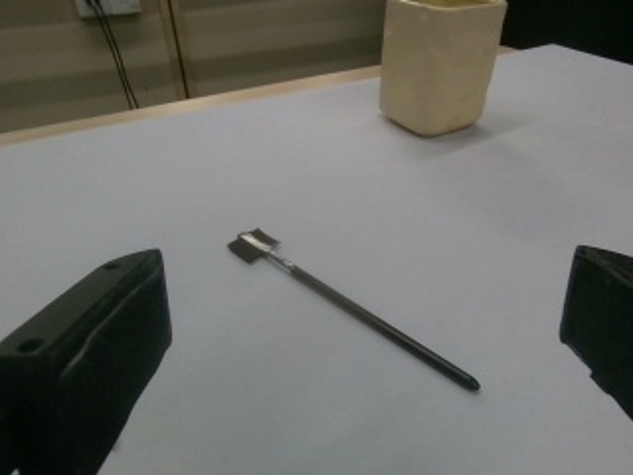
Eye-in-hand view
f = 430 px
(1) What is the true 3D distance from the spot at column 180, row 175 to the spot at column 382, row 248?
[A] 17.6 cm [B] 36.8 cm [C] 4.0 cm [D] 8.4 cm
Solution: [A] 17.6 cm
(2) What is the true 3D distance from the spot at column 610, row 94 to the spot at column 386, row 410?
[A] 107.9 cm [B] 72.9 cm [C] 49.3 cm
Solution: [C] 49.3 cm
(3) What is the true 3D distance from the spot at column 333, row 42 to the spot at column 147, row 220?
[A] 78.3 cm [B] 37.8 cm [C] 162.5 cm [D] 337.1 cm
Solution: [C] 162.5 cm
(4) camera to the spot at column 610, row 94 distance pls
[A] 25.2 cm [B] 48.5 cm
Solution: [B] 48.5 cm
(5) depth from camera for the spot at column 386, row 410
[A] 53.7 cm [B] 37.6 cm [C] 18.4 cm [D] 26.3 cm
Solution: [C] 18.4 cm
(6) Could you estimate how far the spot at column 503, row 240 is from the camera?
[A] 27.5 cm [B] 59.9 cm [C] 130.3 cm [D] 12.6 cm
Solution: [A] 27.5 cm
